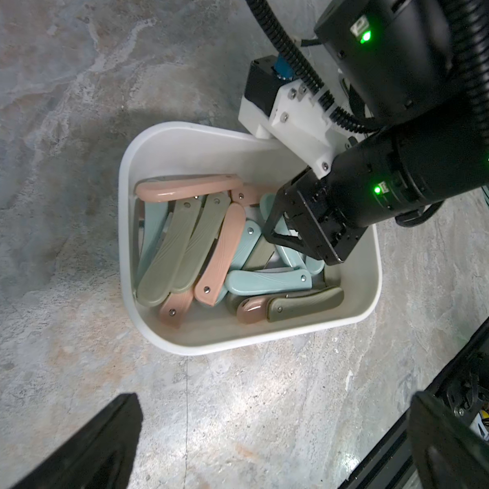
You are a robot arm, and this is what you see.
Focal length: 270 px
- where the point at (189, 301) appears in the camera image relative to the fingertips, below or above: Above.
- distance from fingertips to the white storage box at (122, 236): 14.1 centimetres.
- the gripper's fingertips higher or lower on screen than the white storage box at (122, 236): Lower.
